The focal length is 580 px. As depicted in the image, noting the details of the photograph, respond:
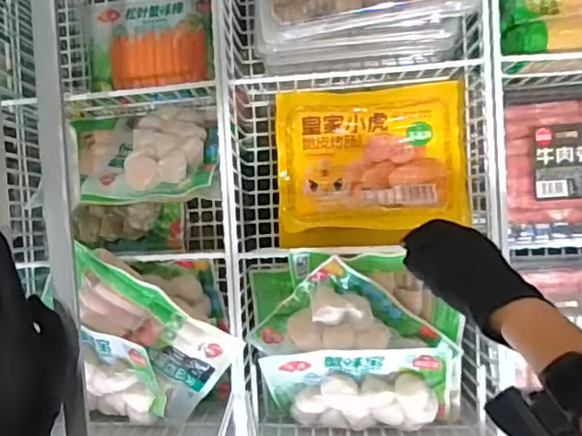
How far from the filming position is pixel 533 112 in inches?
29.20

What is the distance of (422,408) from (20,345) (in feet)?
1.36

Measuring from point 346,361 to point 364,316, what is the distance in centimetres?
5.2

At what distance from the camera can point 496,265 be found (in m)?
0.52

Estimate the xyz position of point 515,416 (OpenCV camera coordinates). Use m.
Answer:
(0.155, 0.140, 0.428)

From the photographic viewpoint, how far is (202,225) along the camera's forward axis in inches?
30.95

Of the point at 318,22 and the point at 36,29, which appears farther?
the point at 318,22

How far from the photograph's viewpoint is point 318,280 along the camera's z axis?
0.63 metres

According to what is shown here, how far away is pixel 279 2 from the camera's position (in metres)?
0.60

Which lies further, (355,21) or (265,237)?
(265,237)

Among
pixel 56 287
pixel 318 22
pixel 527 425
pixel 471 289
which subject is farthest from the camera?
pixel 318 22

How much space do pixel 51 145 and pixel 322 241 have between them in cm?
33.8

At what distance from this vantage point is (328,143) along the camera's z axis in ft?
2.29

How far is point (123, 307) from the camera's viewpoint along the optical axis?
63.0cm

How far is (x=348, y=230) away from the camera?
69.1 cm

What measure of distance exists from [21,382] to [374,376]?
368mm

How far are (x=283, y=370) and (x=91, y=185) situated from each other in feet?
0.99

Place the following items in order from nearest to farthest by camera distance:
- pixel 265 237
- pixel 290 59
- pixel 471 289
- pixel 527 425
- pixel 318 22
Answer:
pixel 527 425, pixel 471 289, pixel 318 22, pixel 290 59, pixel 265 237

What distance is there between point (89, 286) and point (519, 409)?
1.463 ft

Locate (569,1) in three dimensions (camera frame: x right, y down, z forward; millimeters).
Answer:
(286, -225, 654)

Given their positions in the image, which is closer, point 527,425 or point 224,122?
point 527,425

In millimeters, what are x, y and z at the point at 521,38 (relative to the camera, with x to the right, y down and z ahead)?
(242, -191, 661)

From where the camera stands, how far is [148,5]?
2.584 feet
